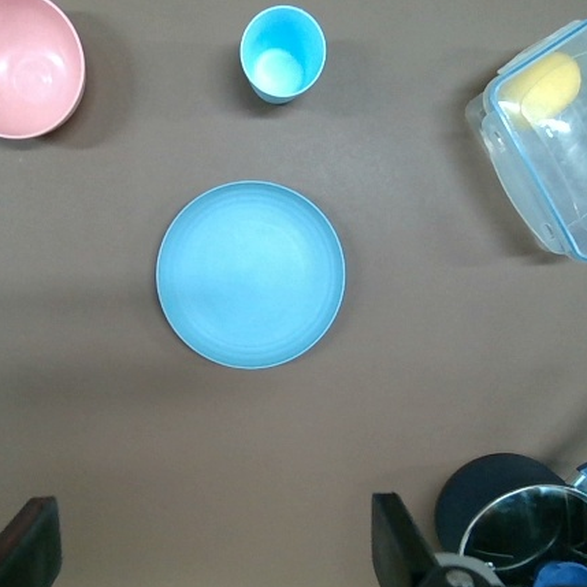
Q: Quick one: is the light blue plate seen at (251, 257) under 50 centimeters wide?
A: Yes
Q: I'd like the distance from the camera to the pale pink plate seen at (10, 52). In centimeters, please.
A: The camera is 53.2 centimeters from the pale pink plate seen at (10, 52).
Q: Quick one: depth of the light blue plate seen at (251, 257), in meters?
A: Close to 0.580 meters.
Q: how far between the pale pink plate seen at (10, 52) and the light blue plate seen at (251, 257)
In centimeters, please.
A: 32.2 centimeters or so.
